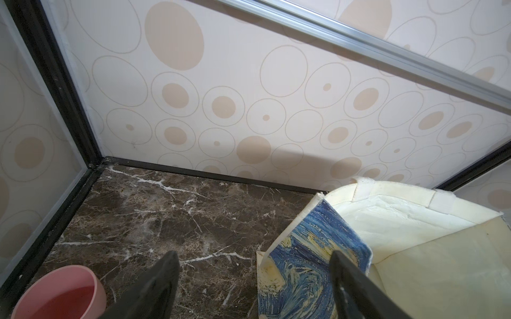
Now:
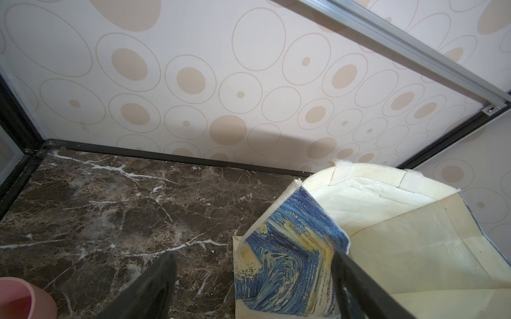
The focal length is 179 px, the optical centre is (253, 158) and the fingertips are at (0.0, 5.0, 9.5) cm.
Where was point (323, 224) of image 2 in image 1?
[345, 236]
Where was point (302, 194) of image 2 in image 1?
[324, 207]
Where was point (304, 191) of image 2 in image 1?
[326, 204]
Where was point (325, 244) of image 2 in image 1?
[350, 257]
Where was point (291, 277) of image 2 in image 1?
[316, 291]
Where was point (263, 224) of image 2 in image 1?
[287, 237]
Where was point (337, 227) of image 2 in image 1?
[359, 238]
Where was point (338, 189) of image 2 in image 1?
[362, 207]
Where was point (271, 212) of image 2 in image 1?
[294, 224]
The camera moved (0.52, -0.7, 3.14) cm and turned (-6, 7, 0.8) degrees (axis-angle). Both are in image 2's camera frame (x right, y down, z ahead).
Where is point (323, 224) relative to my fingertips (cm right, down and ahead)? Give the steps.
In image 1: (345, 236)
Lens distortion: small
Corrected for the turn = (345, 236) rotated by (6, -7, -0.8) degrees = (317, 210)
Shift in y = 210 - 224 = -14 px
Pixels from centre = 210 - 158 = 52 px
Depth = (focal length * move down - pixels from centre * move ahead) / shift = (179 * (-0.7) - 52 * 3.14) / (-14) = (-125.3 - 163.28) / (-14) = -288.58 / (-14) = 20.6 cm
Right of the camera ≈ 8.1 cm
Down from the camera ≈ 7.1 cm
From the fingertips = (right, down, depth) - fingertips = (8.1, 7.1, 20.6) - (0.0, 5.0, 9.5) = (8.1, 2.1, 11.1) cm
If I closed now, would that point be between the fingertips? no
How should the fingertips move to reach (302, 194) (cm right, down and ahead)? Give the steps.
In image 1: (324, 207)
Lens distortion: small
Corrected for the turn = (324, 207) rotated by (6, -7, -0.8) degrees = (299, 185)
Shift in y = 185 - 194 = -9 px, too small to triangulate
Depth ≈ 19.9 cm
Right of the camera ≈ 5.5 cm
Down from the camera ≈ 3.7 cm
From the fingertips = (right, down, depth) - fingertips = (5.5, 3.7, 19.9) - (0.0, 5.0, 9.5) = (5.5, -1.3, 10.4) cm
If I closed now, would that point be between the fingertips? no
